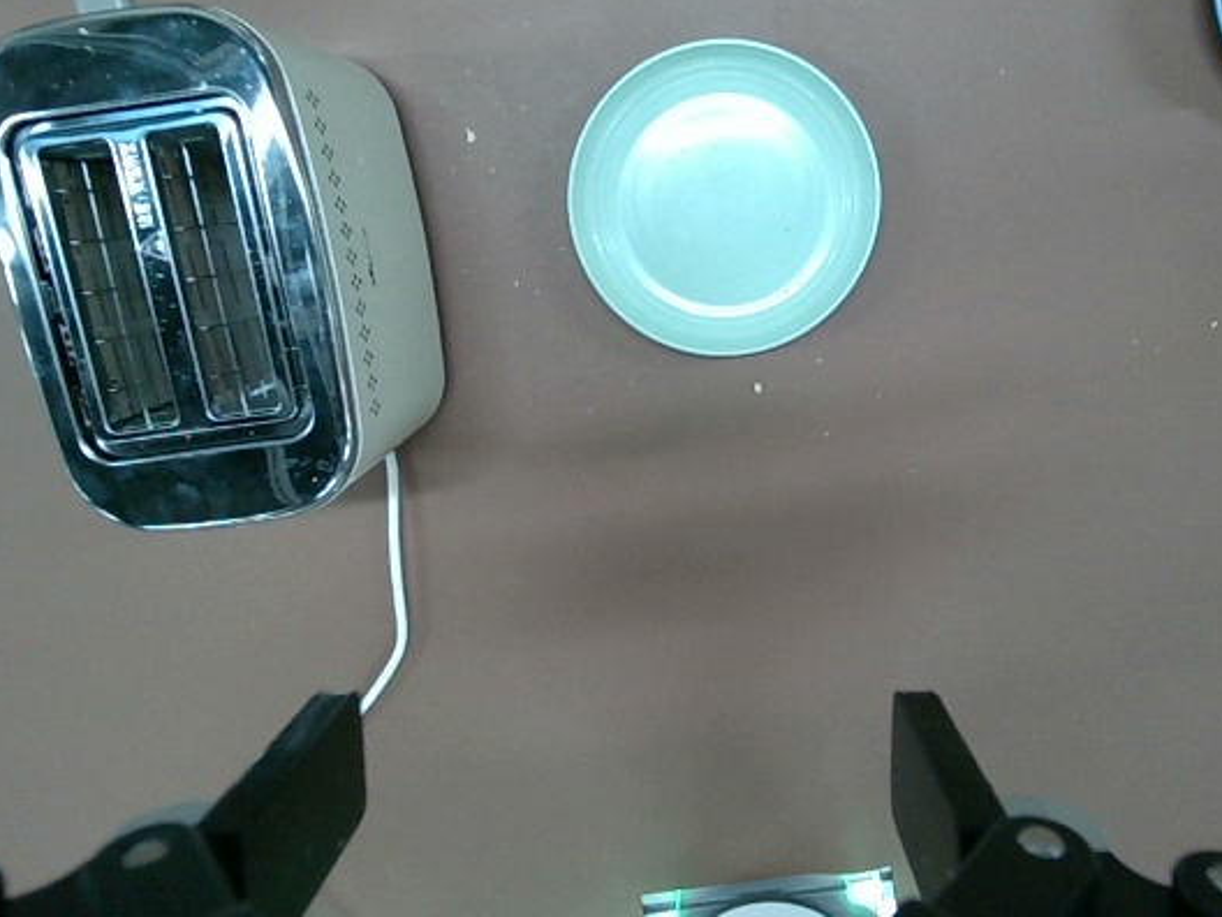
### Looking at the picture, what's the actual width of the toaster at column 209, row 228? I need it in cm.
21.5 cm

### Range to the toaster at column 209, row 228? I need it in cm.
44.5 cm

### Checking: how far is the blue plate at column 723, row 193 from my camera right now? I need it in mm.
588 mm

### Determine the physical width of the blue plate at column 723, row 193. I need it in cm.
19.7 cm

